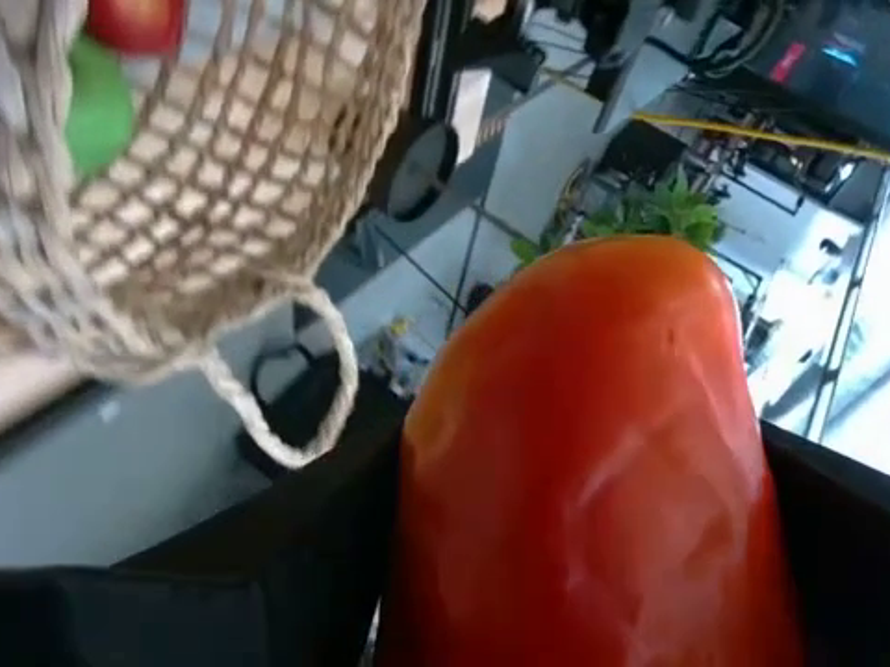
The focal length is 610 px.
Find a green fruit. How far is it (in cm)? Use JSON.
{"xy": [99, 130], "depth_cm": 32.5}
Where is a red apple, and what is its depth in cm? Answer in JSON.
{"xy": [136, 26], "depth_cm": 32.3}
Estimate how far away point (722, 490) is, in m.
0.077
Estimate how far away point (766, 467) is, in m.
0.085
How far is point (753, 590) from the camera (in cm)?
7.5
